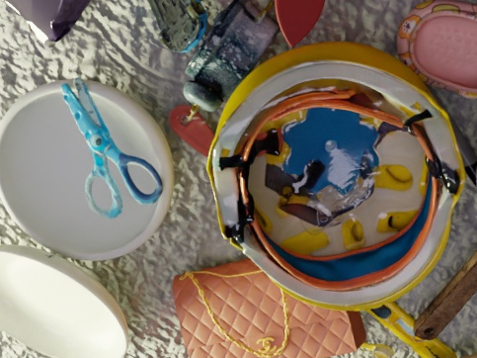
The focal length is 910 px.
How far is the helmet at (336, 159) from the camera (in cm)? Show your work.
Edge pixels: (341, 41), (341, 310)
Actual size parallel to the image plane ≈ 23.6 cm
Size in the image = 310 - 41 = 269 px
Distance = focal length · actual size / size in the image = 910 · 23.6 / 269 = 79.8 cm
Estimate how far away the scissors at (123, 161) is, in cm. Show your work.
Edge pixels: (76, 78), (118, 216)
Actual size parallel to the image plane ≈ 13.1 cm
Size in the image = √((118 - 76)² + (216 - 78)²) = 144 px
Distance = focal length · actual size / size in the image = 910 · 13.1 / 144 = 82.8 cm
